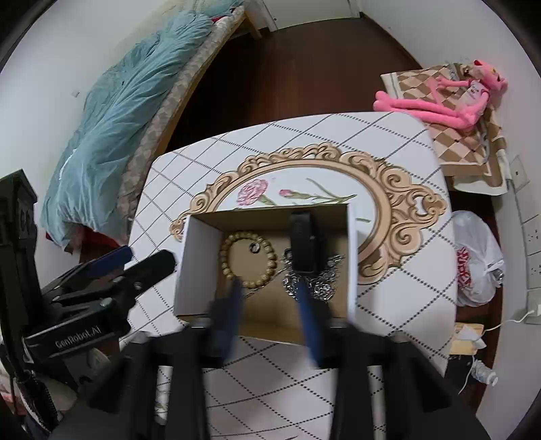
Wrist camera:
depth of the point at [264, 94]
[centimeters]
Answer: approx. 104.3 centimeters
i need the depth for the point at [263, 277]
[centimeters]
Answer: approx. 24.4 centimeters
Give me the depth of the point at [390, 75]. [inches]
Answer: approx. 20.7 inches
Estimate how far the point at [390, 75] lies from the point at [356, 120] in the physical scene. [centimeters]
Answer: approx. 59.1 centimeters
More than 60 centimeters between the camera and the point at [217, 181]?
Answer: no
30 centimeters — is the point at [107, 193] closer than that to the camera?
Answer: no
